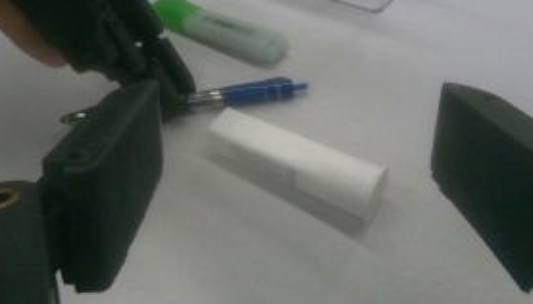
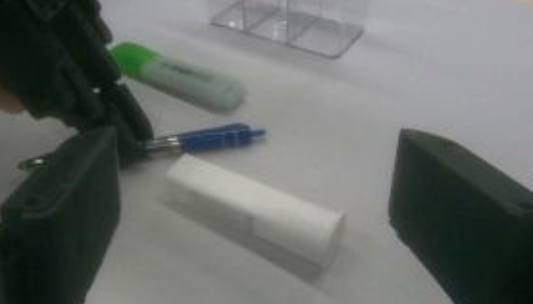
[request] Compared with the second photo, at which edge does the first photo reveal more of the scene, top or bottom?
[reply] Bottom.
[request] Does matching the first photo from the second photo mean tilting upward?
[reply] No.
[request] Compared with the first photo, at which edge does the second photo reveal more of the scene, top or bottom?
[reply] Top.
